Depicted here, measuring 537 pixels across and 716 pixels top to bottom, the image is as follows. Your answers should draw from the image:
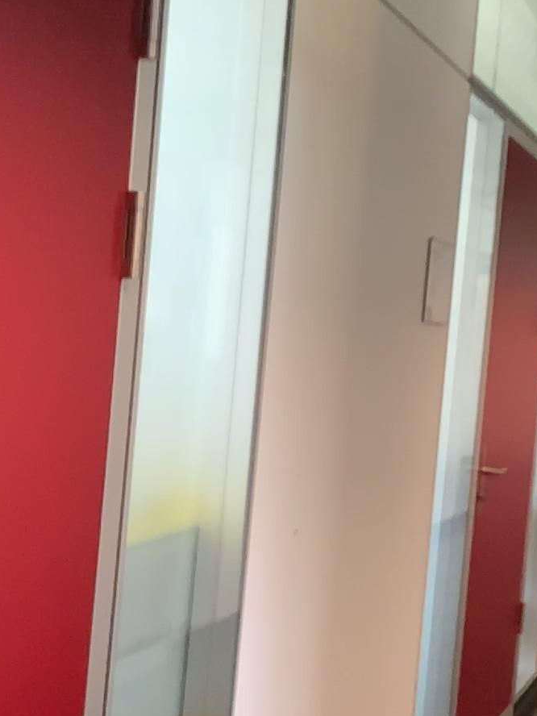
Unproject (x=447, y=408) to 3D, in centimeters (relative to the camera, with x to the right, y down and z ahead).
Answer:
(49, 14, 353)

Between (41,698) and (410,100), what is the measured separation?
5.76ft

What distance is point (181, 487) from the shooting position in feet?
7.37

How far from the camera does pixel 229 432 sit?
7.53ft

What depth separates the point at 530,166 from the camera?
426cm

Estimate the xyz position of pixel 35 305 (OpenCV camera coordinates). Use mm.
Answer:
(-286, -64, 1637)

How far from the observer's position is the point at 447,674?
12.8 ft

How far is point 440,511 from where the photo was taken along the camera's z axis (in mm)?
3581

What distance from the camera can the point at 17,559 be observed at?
165 centimetres

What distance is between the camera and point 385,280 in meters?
3.00

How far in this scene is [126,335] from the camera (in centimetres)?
185

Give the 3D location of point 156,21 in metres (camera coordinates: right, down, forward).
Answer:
(-0.15, -0.47, 1.82)

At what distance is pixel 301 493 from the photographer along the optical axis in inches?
101
